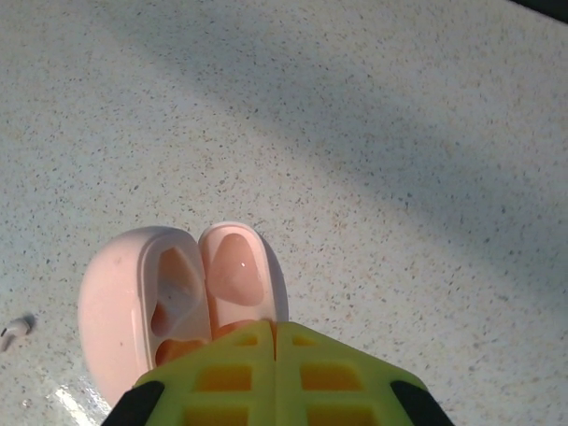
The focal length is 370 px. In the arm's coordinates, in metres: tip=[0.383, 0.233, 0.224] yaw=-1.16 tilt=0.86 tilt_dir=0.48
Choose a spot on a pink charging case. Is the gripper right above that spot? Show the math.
Pink charging case: pixel (138, 305)
Going straight down, the gripper lands at: (297, 352)
Offset right in the image ≈ -0.027 m
Offset up in the image ≈ 0.006 m
Image right, in the arm's axes = (cos(yaw), sin(yaw)) = (cos(-1.16), sin(-1.16)) = (0.399, -0.917)
Image up, in the arm's axes = (-sin(yaw), cos(yaw)) = (0.917, 0.399)
Move = offset right · image right + offset up · image up = -0.027 · (0.399, -0.917) + 0.006 · (0.917, 0.399) = (-0.005, 0.027) m
New position = tip + move = (0.383, 0.233) + (-0.005, 0.027) = (0.378, 0.260) m
Length of the move = √((-0.005)² + 0.027²) = 0.027 m
Lined up (within 0.02 m)? 0.027 ≥ 0.02, so no
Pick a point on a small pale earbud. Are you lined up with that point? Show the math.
Small pale earbud: pixel (15, 329)
Going straight down, the gripper lands at: (297, 352)
Offset right in the image ≈ -0.239 m
Offset up in the image ≈ 0.018 m
Image right, in the arm's axes = (cos(yaw), sin(yaw)) = (cos(-1.16), sin(-1.16)) = (0.399, -0.917)
Image up, in the arm's axes = (-sin(yaw), cos(yaw)) = (0.917, 0.399)
Move = offset right · image right + offset up · image up = -0.239 · (0.399, -0.917) + 0.018 · (0.917, 0.399) = (-0.079, 0.226) m
New position = tip + move = (0.383, 0.233) + (-0.079, 0.226) = (0.304, 0.459) m
Length of the move = √((-0.079)² + 0.226²) = 0.239 m
Lined up (within 0.02 m)? 0.239 ≥ 0.02, so no
